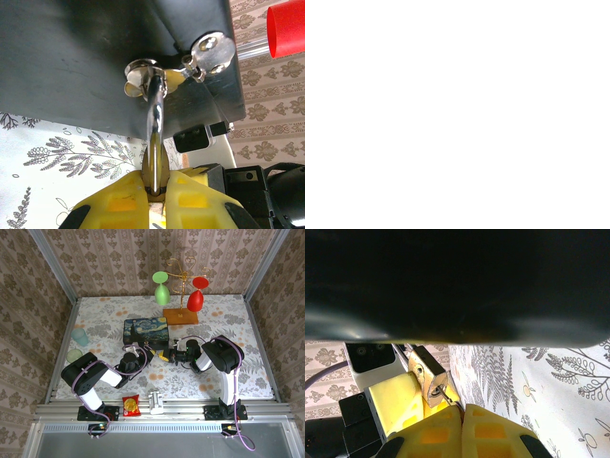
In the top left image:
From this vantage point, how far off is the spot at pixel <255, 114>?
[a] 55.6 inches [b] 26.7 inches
b
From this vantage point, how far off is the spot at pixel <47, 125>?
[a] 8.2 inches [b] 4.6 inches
b
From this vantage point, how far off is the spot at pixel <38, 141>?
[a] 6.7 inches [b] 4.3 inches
b
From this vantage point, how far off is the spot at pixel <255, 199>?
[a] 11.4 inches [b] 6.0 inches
b
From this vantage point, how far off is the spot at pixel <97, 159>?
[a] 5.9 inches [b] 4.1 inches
a
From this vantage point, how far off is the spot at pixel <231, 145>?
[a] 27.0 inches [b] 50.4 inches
a
